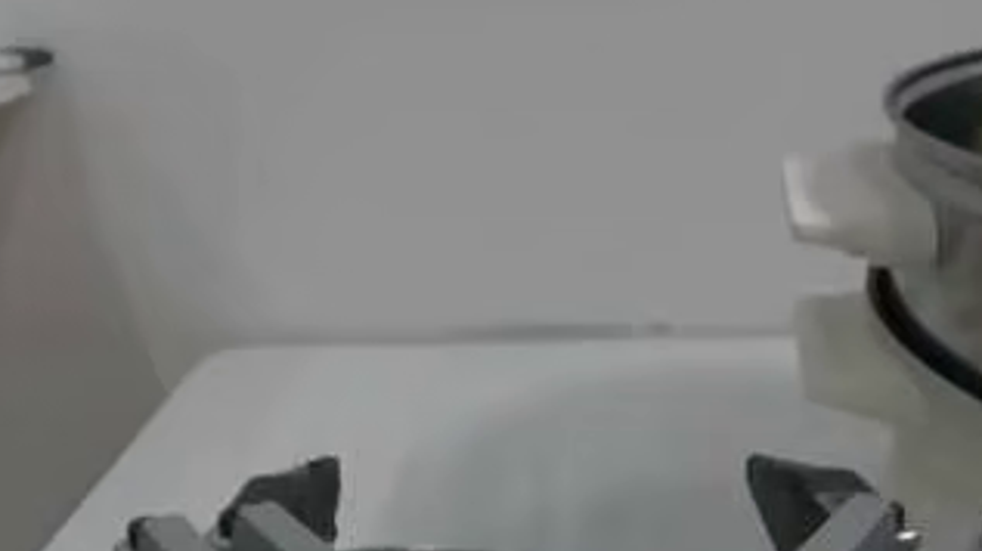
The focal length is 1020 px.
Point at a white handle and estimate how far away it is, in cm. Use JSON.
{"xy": [859, 212], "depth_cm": 33.1}
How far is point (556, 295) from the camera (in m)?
0.701
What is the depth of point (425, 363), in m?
0.685
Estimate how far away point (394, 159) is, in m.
0.684
